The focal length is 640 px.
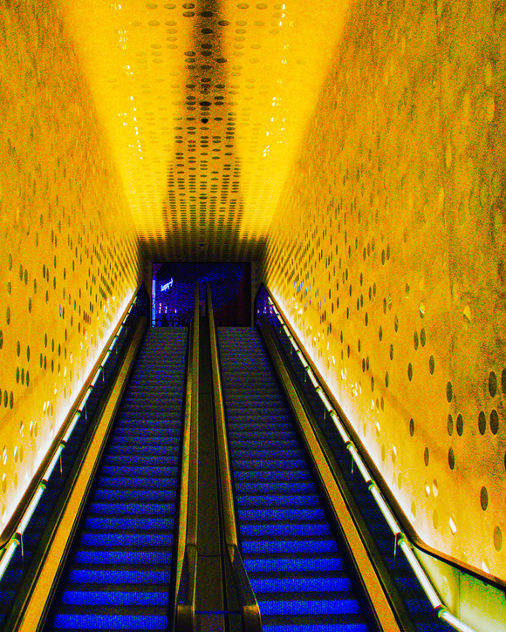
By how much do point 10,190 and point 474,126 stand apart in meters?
2.99

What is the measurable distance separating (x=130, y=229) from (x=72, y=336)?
638cm

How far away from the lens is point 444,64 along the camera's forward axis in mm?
3924

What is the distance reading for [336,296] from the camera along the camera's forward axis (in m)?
7.17

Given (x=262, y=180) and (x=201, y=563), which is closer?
(x=201, y=563)

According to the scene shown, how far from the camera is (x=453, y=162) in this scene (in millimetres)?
3799

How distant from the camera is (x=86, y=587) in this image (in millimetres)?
4567

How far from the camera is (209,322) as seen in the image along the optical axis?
1137cm

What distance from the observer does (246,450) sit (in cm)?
696

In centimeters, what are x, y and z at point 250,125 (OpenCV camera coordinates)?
(-4, -253, 872)

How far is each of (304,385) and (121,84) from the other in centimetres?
419

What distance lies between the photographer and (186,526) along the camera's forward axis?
13.6 ft

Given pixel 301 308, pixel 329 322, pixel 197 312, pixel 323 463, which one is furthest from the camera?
pixel 197 312

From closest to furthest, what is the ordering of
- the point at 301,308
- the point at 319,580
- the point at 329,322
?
the point at 319,580
the point at 329,322
the point at 301,308

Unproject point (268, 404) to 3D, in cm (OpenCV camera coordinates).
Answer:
(20, 118, 850)

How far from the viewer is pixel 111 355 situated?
871cm

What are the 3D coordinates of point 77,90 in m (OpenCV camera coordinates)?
(-1.87, -2.39, 6.84)

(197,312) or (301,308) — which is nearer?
(301,308)

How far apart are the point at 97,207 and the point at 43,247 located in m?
3.31

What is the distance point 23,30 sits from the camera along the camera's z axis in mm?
4800

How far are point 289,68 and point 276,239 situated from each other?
18.4 feet

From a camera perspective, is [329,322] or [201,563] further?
[329,322]

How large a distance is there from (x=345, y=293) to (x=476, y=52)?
136 inches
